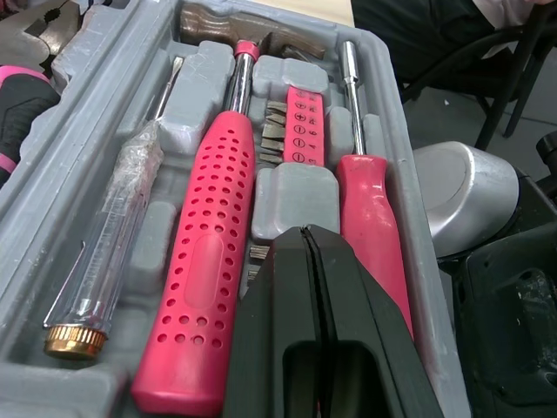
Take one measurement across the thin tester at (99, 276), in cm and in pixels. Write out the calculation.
Real size: about 6.8 cm
Opposite edges: (63, 357), (159, 145)
Size in the image = sqrt((159 - 63)^2 + (357 - 145)^2) = 233 px
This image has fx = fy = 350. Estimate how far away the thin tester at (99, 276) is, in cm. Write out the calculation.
Depth = focal length * real size / size in the image = 350 * 6.8 / 233 = 10.2 cm
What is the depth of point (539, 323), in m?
0.146
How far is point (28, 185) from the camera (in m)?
0.094
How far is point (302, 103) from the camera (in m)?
0.143
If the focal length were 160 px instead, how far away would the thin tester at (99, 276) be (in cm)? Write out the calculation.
Depth = focal length * real size / size in the image = 160 * 6.8 / 233 = 4.7 cm
